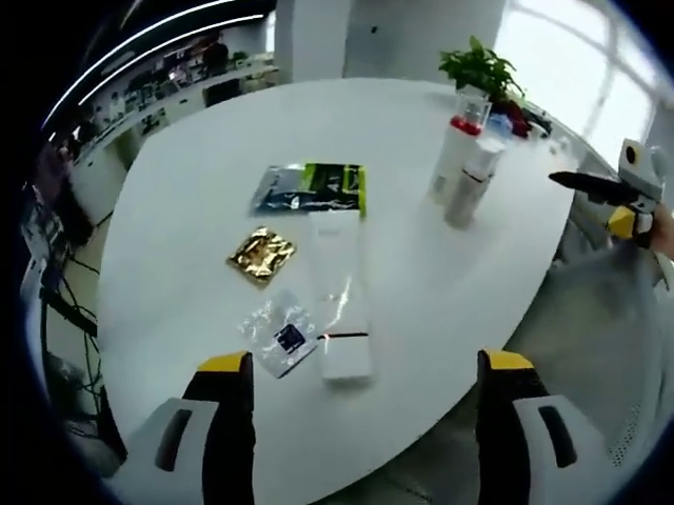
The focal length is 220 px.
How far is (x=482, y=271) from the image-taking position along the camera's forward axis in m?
0.245

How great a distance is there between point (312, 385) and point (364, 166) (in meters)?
0.320

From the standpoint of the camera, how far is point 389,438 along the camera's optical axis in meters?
0.141

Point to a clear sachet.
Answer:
(277,335)

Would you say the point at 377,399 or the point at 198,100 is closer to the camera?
the point at 377,399

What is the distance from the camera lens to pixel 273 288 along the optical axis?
21.3 cm

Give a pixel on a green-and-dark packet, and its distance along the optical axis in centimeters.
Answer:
[312,189], 29.7 centimeters

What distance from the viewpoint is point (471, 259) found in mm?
254

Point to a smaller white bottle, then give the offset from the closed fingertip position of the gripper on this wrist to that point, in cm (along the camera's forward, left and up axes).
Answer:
(469,182), offset (9.9, -13.0, 13.9)

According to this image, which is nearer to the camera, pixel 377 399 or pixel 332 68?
pixel 377 399

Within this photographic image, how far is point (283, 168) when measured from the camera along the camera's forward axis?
329 millimetres

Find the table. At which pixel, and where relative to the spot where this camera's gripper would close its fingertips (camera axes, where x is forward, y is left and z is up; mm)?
(191,137), offset (308, 477, 402)

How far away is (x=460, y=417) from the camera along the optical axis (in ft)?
0.504

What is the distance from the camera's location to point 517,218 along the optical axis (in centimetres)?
31.6

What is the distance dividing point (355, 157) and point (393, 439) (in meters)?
0.398

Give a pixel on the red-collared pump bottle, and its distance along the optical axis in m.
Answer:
(454, 159), 0.245 m

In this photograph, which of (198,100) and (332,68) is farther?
(332,68)

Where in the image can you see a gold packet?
(260, 256)

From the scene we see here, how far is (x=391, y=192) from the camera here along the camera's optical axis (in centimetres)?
31.2

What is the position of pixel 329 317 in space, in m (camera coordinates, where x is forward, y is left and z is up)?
(0.177, 0.023, -0.047)

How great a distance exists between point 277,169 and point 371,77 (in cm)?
311.7

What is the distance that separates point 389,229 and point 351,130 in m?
0.299

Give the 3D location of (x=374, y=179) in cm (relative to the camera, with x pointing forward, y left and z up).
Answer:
(32.7, -2.5, 12.3)
